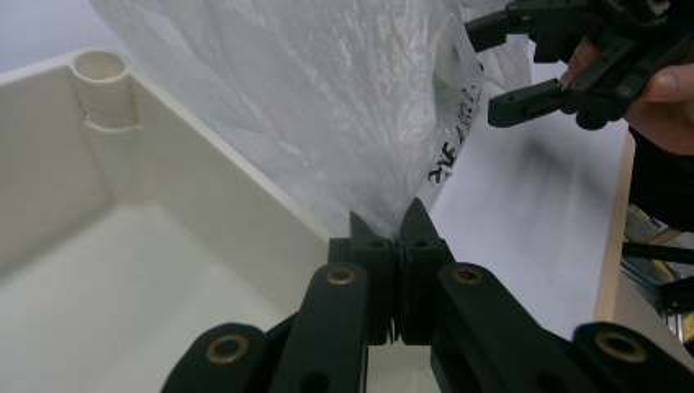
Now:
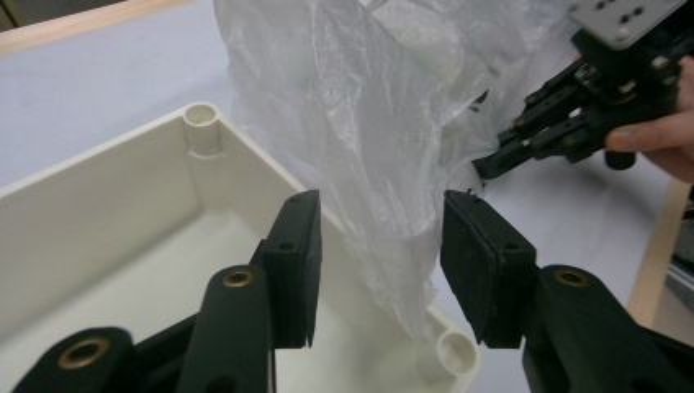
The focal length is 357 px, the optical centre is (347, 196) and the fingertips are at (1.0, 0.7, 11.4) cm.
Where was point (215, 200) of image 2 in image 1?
[130, 190]
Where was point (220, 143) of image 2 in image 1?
[133, 110]
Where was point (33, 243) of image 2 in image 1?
out of view
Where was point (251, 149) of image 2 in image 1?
[181, 120]
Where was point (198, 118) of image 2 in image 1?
[96, 72]
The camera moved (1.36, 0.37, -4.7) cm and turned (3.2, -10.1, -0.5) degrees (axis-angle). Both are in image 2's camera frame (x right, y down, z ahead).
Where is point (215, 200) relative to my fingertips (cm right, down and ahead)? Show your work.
In image 1: (130, 190)
Lens distortion: small
Without the rotation = (130, 190) rotated by (-3.2, 10.1, 0.5) degrees = (208, 208)
Parallax in y = 208 - 200 = 8 px, too small to triangulate
Depth by eye: about 23.9 cm
Right of the camera = (x - centre x) * depth / focal length = (215 - 347) * 23.9 / 357 = -8.8 cm
Down from the camera = (y - centre y) * depth / focal length = (200 - 196) * 23.9 / 357 = 0.3 cm
Offset = (right, down, depth) - fingertips = (-8.8, 0.3, 23.9) - (1.0, 0.7, 11.4) = (-9.8, -0.4, 12.5) cm
Is that point where the fingertips would close? no
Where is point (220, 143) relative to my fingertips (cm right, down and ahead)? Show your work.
In image 1: (133, 110)
Lens distortion: small
Without the rotation = (133, 110) rotated by (-3.2, 10.1, 0.5) degrees = (214, 136)
Parallax in y = 136 - 143 = -7 px, too small to triangulate
Depth by eye: about 20.4 cm
Right of the camera = (x - centre x) * depth / focal length = (220 - 347) * 20.4 / 357 = -7.3 cm
Down from the camera = (y - centre y) * depth / focal length = (143 - 196) * 20.4 / 357 = -3.0 cm
Offset = (right, down, depth) - fingertips = (-7.3, -3.0, 20.4) - (1.0, 0.7, 11.4) = (-8.3, -3.7, 9.0) cm
Is that point where the fingertips would close? no
